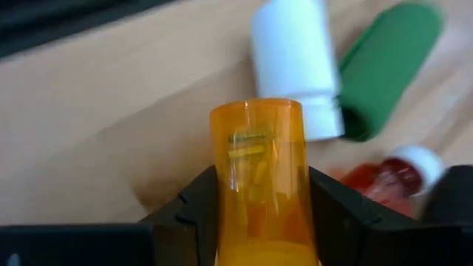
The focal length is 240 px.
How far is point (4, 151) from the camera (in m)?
0.106
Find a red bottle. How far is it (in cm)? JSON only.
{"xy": [384, 177], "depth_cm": 14.5}
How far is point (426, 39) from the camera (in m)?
0.162
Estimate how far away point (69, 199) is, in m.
0.111
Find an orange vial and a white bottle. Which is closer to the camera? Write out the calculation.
Orange vial: at (258, 170), depth ≈ 7.9 cm
White bottle: at (296, 60), depth ≈ 12.1 cm
Comparison: 7.9 < 12.1
Answer: orange vial
